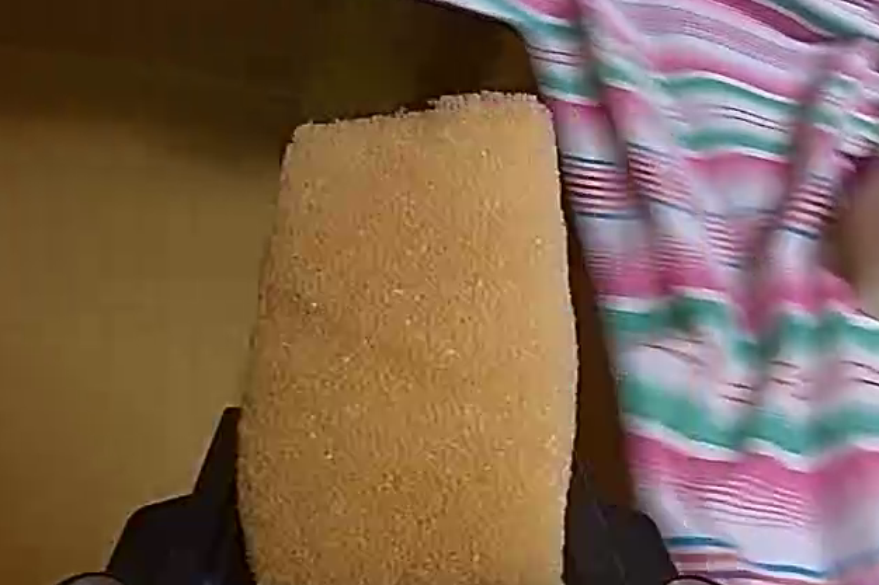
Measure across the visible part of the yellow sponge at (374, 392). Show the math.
Physical size ≈ 3.5 cm
Edge pixels: (240, 400), (578, 381)
Size in the image = √((578 − 240)² + (400 − 381)²) = 339 px
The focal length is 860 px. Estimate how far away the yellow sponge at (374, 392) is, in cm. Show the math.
Distance = focal length × physical size ÷ size in the image = 860 × 3.5 ÷ 339 = 8.9 cm
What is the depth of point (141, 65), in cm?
30.8
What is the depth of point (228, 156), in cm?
28.7
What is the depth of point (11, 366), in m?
0.209
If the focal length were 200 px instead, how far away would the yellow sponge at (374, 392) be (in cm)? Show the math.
Distance = focal length × physical size ÷ size in the image = 200 × 3.5 ÷ 339 = 2.1 cm
